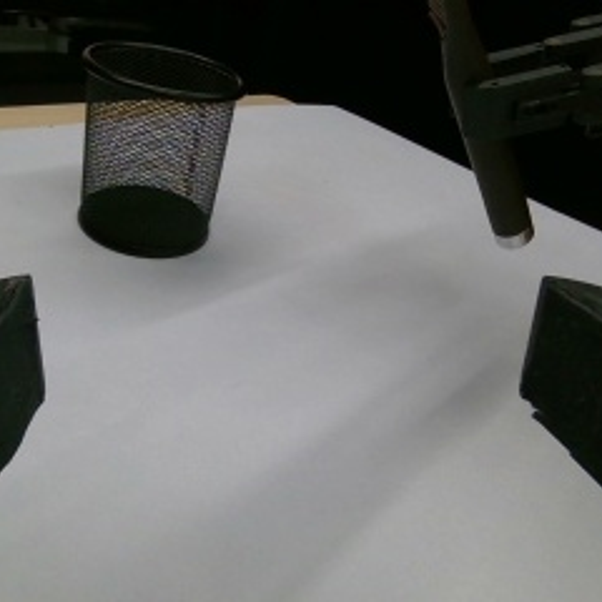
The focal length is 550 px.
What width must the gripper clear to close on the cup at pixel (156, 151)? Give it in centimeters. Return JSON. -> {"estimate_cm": 7.5}
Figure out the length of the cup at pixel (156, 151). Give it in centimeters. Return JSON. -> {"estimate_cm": 12.8}
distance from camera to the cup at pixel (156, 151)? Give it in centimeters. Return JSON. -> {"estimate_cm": 28.4}
